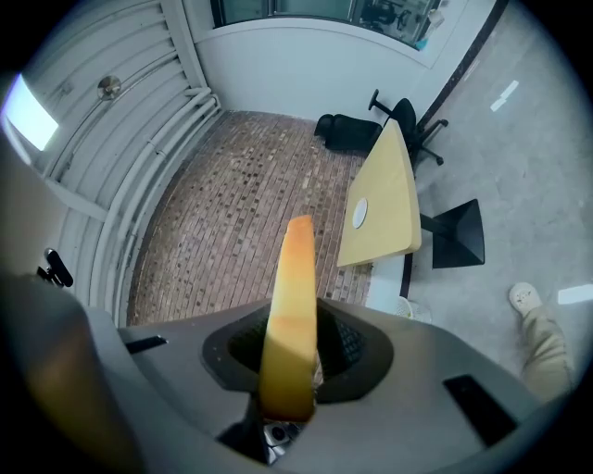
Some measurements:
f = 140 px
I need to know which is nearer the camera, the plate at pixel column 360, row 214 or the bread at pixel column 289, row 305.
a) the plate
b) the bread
b
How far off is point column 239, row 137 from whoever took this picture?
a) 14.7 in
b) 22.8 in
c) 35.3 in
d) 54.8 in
d
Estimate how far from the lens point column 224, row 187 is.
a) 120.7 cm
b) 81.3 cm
a
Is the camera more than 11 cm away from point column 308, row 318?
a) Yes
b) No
b
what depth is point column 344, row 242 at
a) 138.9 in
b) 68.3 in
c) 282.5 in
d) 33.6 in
d
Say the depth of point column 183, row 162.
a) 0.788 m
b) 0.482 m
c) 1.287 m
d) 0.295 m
c
